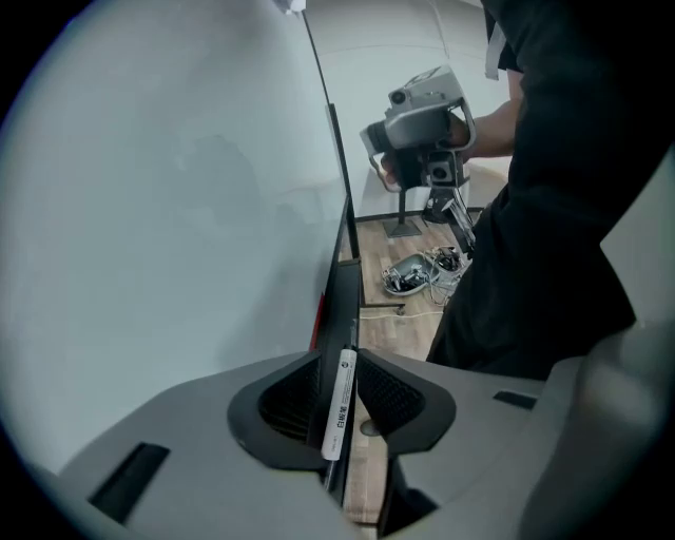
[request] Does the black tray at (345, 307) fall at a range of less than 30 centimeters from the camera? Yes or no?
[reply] Yes
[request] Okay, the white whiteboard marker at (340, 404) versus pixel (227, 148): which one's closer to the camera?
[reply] Pixel (227, 148)
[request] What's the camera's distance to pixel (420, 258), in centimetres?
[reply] Approximately 109.7 centimeters
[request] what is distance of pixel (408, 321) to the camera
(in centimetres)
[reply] Approximately 89.7 centimeters
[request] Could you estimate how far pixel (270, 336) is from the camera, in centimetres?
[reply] Approximately 10.6 centimeters
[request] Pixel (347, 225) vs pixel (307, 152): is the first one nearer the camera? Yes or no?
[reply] No
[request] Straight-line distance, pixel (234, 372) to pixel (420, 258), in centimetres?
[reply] Approximately 123.1 centimeters
